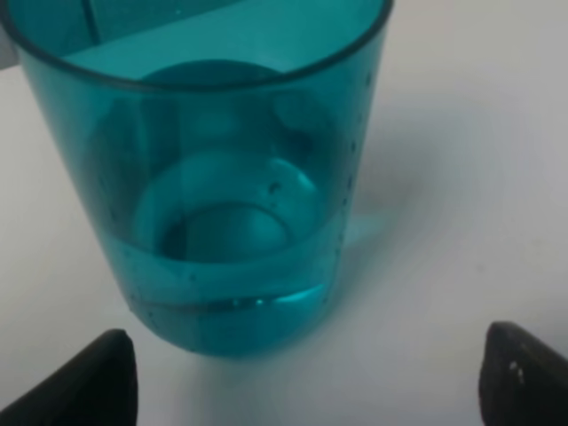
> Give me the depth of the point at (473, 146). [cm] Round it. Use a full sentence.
Looking through the camera, the point at (473, 146) is about 21 centimeters away.
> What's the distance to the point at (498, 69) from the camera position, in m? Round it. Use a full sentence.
The point at (498, 69) sits 0.25 meters from the camera.
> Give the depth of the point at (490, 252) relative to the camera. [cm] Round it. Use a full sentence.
The point at (490, 252) has a depth from the camera of 18 centimeters.
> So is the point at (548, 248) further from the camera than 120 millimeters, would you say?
yes
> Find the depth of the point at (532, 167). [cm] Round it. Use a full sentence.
In camera coordinates, the point at (532, 167) has a depth of 21 centimeters.
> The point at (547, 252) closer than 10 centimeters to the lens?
no
